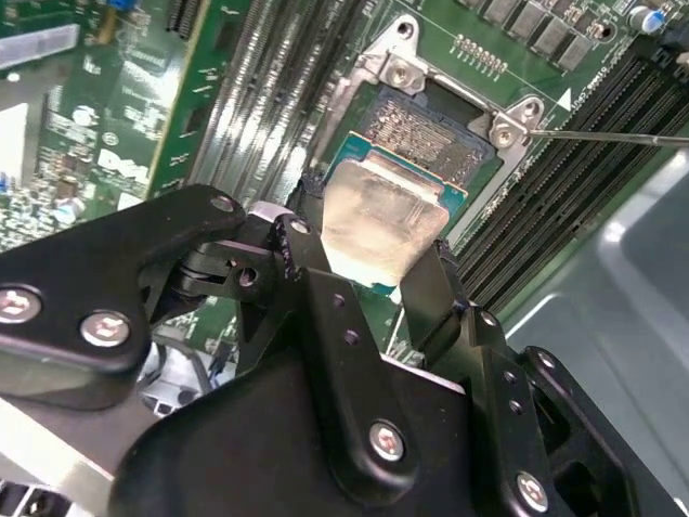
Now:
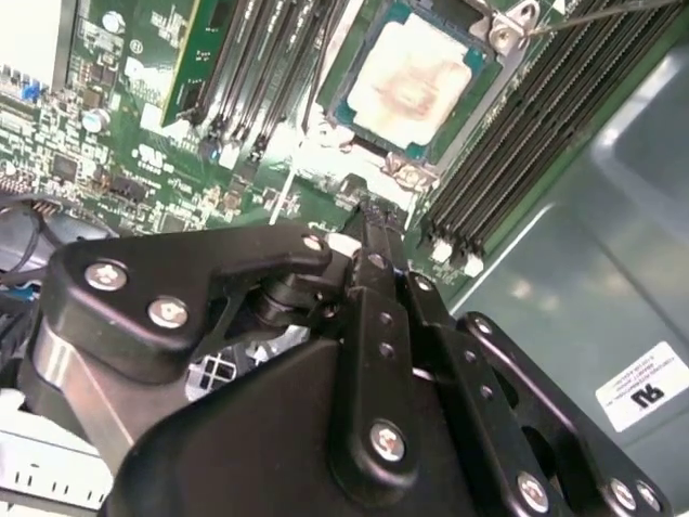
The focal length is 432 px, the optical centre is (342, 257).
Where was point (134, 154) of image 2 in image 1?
hidden
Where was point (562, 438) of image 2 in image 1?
on the gripper
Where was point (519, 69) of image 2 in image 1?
[521, 163]
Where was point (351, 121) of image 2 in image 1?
hidden
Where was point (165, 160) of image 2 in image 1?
hidden
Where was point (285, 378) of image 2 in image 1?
on the gripper
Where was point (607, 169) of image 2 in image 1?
[612, 263]
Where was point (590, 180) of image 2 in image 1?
[596, 276]
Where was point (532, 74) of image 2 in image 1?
[534, 169]
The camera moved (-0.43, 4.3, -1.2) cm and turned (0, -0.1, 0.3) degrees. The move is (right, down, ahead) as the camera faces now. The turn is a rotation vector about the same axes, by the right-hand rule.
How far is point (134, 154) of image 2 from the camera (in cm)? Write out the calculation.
In image 1: hidden, so can't triangulate
Depth ≈ 20.9 cm
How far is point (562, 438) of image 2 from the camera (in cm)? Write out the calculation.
In image 1: it moves with the camera, so can't triangulate
Depth ≈ 9.3 cm
